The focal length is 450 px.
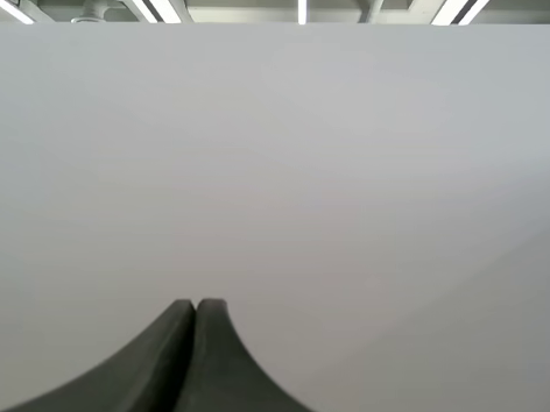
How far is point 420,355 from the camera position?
57.5cm

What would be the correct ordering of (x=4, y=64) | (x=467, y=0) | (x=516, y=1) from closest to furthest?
(x=4, y=64)
(x=467, y=0)
(x=516, y=1)

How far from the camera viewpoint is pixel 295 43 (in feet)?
1.903

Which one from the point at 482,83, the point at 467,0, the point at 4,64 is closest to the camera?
the point at 482,83

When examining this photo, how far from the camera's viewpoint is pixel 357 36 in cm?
57.3

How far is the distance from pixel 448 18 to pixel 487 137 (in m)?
2.786

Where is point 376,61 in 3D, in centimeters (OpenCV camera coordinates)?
(12.8, -18.3, 57.3)

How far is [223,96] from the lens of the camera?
588 mm

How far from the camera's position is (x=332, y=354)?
0.580 m

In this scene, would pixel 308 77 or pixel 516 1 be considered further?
pixel 516 1

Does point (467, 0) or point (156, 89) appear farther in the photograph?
point (467, 0)

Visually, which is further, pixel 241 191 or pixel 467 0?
pixel 467 0

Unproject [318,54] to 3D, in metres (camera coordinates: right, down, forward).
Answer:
(0.055, -0.195, 0.577)

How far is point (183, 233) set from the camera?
1.933 ft

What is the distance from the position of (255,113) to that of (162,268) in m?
0.237

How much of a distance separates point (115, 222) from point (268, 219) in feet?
0.673

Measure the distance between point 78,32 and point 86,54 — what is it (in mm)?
36

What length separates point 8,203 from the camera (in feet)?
1.993

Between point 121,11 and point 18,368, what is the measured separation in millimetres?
4046

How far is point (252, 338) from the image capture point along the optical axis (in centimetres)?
58.4

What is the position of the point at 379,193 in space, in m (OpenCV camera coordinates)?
(0.130, -0.016, 0.576)

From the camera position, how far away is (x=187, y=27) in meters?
0.595

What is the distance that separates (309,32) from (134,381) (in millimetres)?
571
